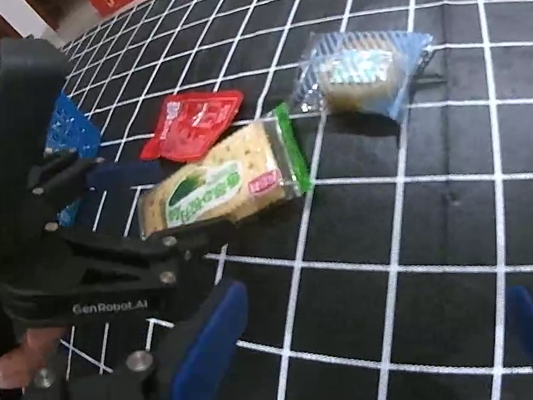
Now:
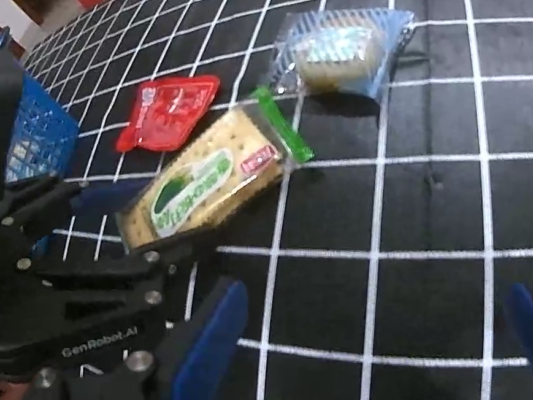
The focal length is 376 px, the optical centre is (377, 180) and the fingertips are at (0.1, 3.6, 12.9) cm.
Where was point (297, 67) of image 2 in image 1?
[321, 87]
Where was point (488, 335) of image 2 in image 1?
[499, 346]
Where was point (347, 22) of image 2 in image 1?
[368, 44]
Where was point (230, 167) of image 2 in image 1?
[239, 182]
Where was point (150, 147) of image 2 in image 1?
[173, 159]
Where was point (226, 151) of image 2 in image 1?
[238, 164]
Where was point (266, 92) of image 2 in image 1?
[285, 109]
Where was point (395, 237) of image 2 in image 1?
[413, 251]
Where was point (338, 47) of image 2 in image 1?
[360, 69]
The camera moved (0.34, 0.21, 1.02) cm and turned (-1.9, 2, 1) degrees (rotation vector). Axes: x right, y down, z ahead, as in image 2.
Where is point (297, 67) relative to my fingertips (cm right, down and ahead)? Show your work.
In image 1: (321, 87)
Lens distortion: small
Corrected for the turn = (321, 87) rotated by (1.9, -2, -1) degrees = (305, 74)
Shift in x = 305 - 297 = 8 px, too small to triangulate
Depth: about 20.1 cm
Right of the camera: about -4.5 cm
Down from the camera: about -6.4 cm
From the fingertips = (right, down, depth) - fingertips = (-4.5, -6.4, 20.1) - (0.1, 3.6, 12.9) = (-4.6, -10.0, 7.2) cm
Would closing now pinch that exact spot? no
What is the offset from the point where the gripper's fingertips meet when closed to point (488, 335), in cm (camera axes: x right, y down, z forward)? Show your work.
In image 1: (499, 346)
Lens distortion: too large to triangulate
Depth: about 14.2 cm
Right of the camera: about 4.6 cm
Down from the camera: about 6.4 cm
From the fingertips = (right, down, depth) - fingertips = (4.6, 6.4, 14.2) - (0.1, 3.6, 12.9) = (4.5, 2.8, 1.3) cm
Would closing now pinch that exact spot? no
